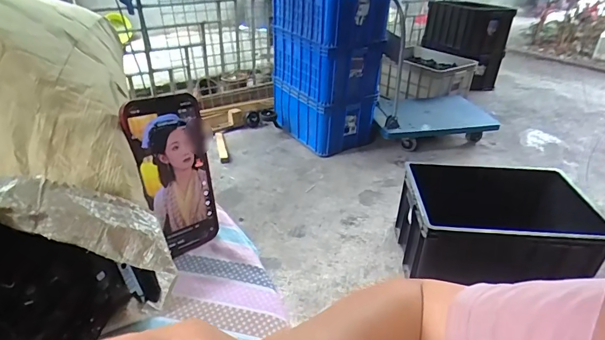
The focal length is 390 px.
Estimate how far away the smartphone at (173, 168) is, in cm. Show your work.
Opposite edges: (153, 96), (203, 244)
Physical size parallel to the image plane ≈ 15.8 cm
Size in pixels = sqrt((203 - 153)^2 + (244 - 96)^2) = 156 px
Depth = focal length * physical size / size in pixels = 390 * 15.8 / 156 = 39.5 cm
